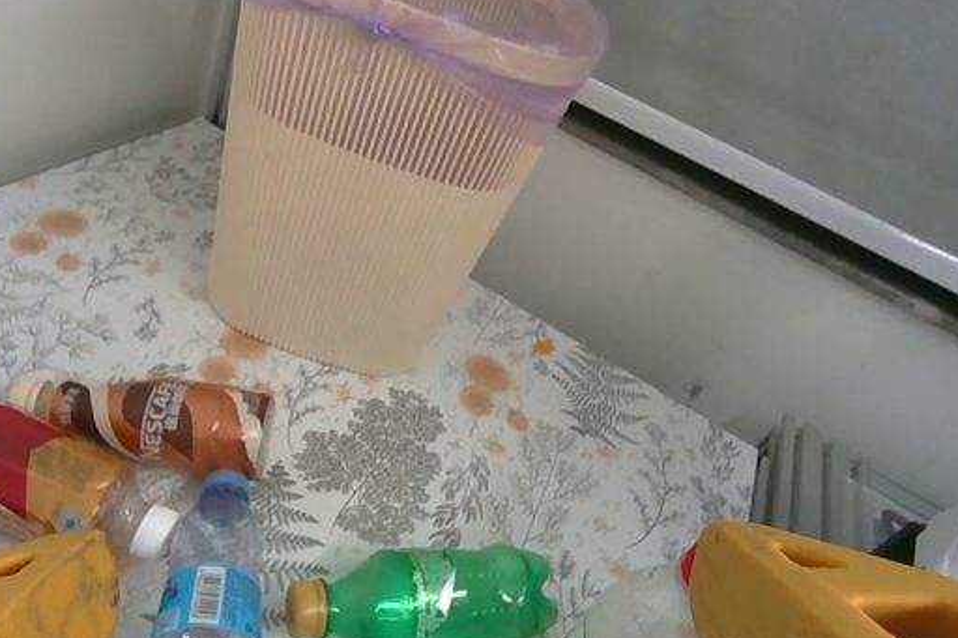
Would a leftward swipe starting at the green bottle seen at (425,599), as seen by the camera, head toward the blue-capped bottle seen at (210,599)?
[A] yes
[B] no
A
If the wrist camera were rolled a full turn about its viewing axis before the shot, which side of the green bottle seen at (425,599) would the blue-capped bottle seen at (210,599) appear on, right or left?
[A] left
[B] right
A
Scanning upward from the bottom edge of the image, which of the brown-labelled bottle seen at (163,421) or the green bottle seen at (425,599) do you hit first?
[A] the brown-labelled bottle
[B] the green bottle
B
